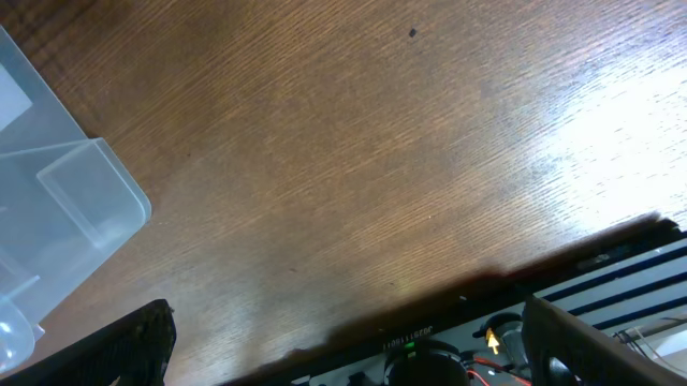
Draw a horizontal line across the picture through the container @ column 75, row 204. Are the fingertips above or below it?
In the picture, the fingertips are below the container @ column 75, row 204.
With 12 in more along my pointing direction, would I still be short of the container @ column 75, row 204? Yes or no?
No
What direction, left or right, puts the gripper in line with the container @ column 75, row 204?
Confirmed: left.
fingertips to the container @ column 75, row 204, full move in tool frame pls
The gripper should go 8.8 in to the left, 2.3 in down and 7.3 in forward.
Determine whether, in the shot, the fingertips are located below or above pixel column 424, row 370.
In the shot, the fingertips are above pixel column 424, row 370.
